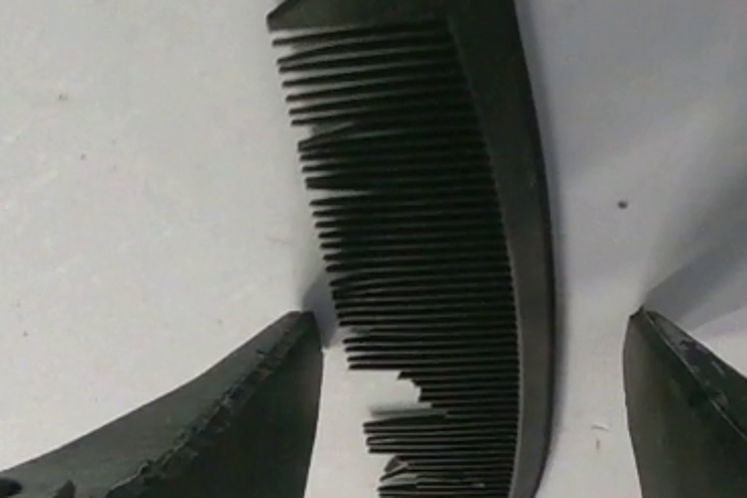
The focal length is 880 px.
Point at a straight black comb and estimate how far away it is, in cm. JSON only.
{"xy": [396, 29], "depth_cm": 11.7}
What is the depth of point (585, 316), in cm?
14.8
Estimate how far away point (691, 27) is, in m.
0.117
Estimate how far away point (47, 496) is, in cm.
7.2
